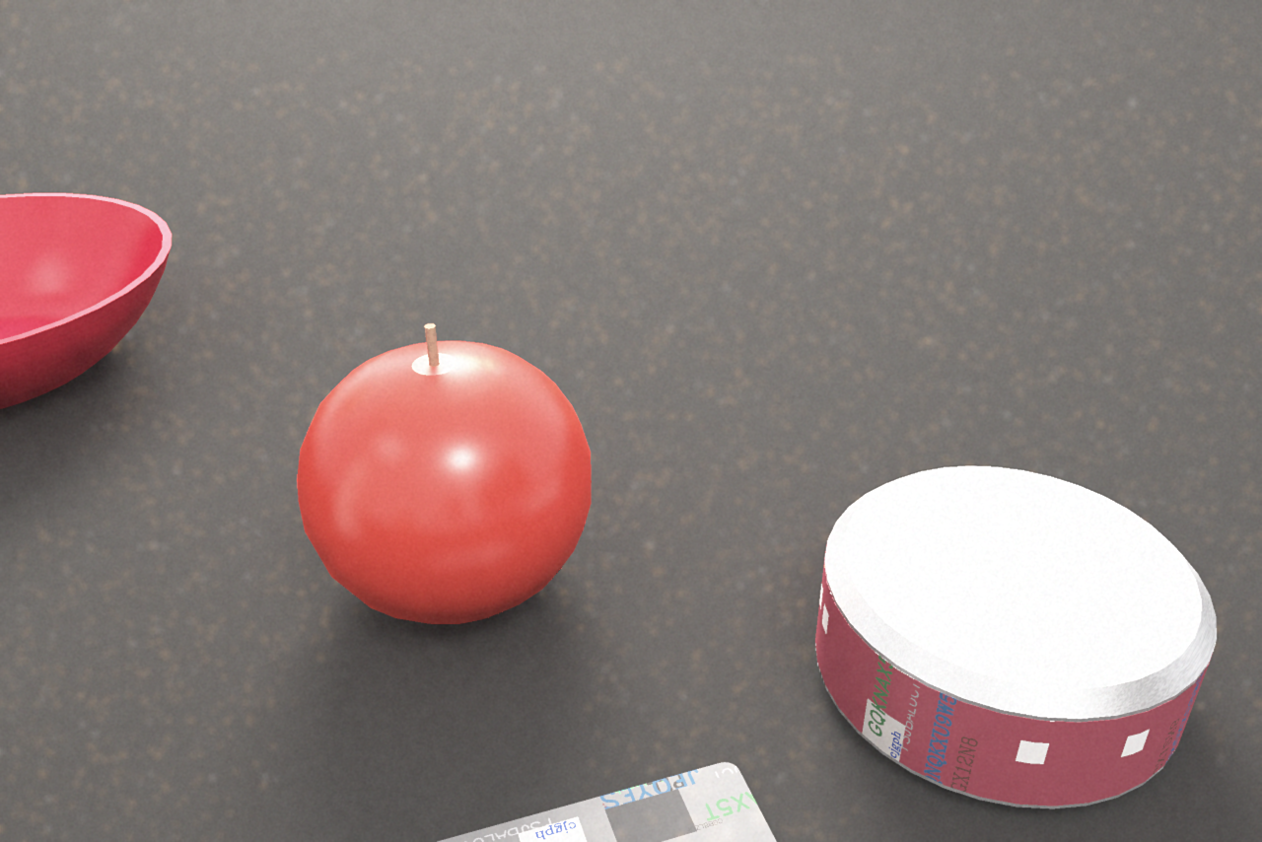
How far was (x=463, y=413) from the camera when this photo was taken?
0.816 ft

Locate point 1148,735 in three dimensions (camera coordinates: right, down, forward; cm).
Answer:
(10.5, 6.4, 22.2)

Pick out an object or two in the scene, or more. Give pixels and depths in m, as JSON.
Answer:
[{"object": "can", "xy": [1012, 635], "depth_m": 0.228}]

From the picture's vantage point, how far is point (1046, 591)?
0.24m

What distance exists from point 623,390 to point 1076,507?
16.4 cm

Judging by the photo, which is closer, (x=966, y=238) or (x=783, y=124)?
(x=966, y=238)

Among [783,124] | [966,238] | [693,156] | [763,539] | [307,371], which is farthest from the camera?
[783,124]

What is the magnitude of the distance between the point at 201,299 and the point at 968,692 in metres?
0.35

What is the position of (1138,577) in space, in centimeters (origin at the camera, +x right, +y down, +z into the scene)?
(11.3, 3.5, 24.4)

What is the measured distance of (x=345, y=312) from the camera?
435mm

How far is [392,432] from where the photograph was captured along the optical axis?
0.25 meters

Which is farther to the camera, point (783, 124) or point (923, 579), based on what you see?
point (783, 124)

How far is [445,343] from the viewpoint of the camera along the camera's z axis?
273mm

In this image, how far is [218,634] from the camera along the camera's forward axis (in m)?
0.28

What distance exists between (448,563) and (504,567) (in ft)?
0.04

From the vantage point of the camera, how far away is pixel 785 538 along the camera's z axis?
0.31 m

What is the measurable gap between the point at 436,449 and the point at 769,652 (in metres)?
0.10

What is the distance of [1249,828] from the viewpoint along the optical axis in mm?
229
